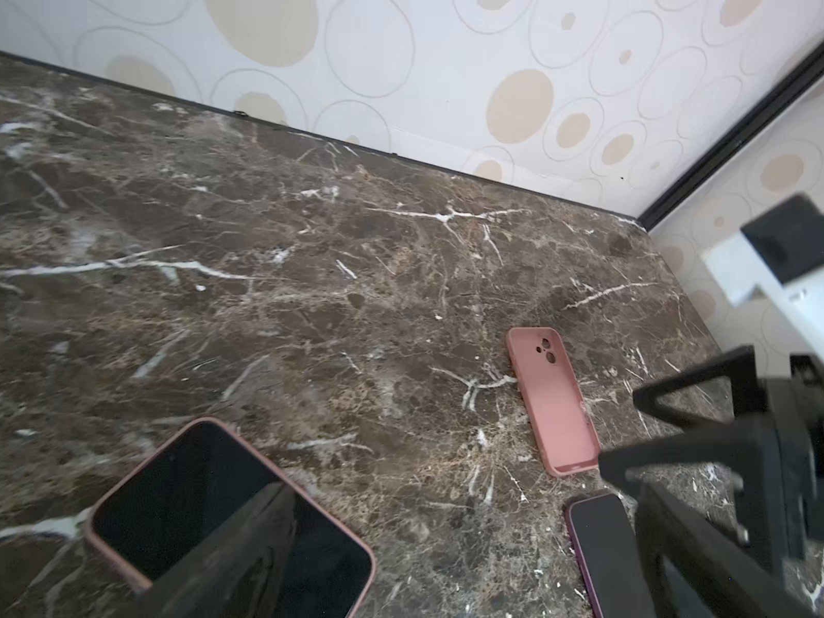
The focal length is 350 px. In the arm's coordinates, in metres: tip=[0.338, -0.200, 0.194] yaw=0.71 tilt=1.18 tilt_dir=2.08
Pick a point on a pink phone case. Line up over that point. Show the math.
Pink phone case: at (567, 439)
Where the gripper would land: (333, 563)
Gap right in the image ~ 0.213 m
Gap up in the image ~ 0.103 m
Image right, in the arm's axes = (cos(yaw), sin(yaw)) = (cos(0.71), sin(0.71)) = (0.758, 0.652)
Image up, in the arm's axes = (-sin(yaw), cos(yaw)) = (-0.652, 0.758)
Move = gap right * image right + gap up * image up = 0.213 * (0.758, 0.652) + 0.103 * (-0.652, 0.758) = (0.094, 0.217) m
New position = tip + move = (0.338, -0.200) + (0.094, 0.217) = (0.432, 0.017) m
Distance to move = sqrt(0.094**2 + 0.217**2) = 0.236 m
Lined up already (within 0.02 m)? 0.236 >= 0.02, so no
